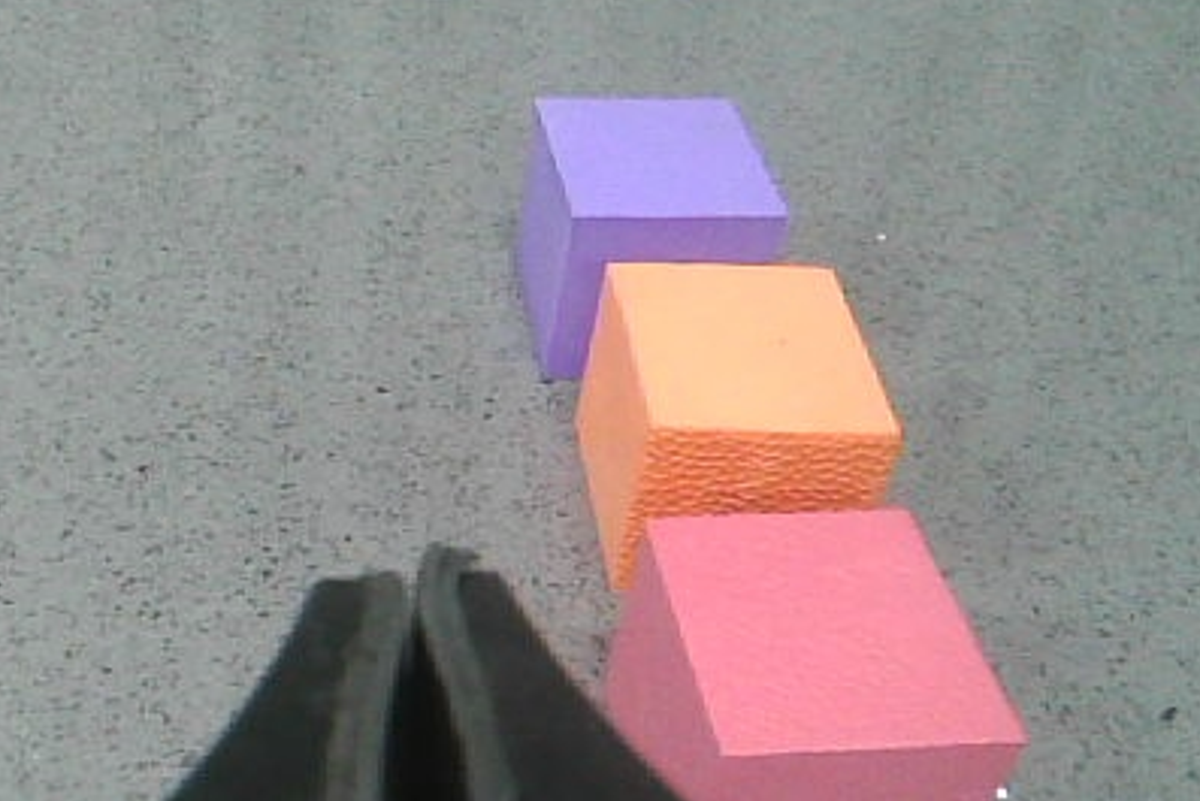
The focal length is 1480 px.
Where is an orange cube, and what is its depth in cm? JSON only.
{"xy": [736, 397], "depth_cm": 34.7}
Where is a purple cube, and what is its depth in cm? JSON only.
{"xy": [660, 182], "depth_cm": 41.6}
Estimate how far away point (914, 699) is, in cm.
28.5
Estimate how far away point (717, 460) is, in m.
0.345
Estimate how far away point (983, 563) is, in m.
0.393
